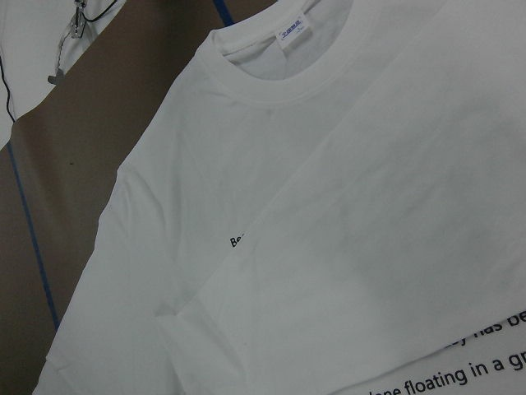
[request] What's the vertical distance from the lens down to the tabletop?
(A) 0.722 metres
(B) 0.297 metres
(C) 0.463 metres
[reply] B
